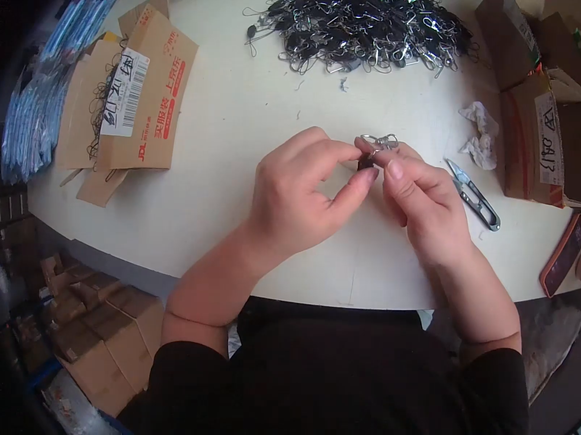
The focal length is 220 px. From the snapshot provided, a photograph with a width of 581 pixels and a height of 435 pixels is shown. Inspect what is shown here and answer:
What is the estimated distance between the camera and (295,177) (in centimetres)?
14.1

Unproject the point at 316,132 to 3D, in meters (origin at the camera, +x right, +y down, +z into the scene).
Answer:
(0.017, -0.062, 0.155)

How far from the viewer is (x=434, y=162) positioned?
218mm

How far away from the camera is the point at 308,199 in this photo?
5.95 inches

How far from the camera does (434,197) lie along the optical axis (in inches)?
5.50

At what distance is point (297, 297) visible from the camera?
0.284 m

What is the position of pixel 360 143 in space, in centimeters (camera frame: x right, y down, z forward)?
(5.5, -6.0, 16.8)

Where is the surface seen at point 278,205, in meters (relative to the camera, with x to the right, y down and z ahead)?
(-0.008, -0.008, 0.152)

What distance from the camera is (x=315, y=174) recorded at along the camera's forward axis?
145 millimetres

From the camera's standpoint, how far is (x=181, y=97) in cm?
26.8

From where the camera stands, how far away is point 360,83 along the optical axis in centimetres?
22.1

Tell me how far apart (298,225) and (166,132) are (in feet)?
0.804

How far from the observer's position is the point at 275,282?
289 millimetres
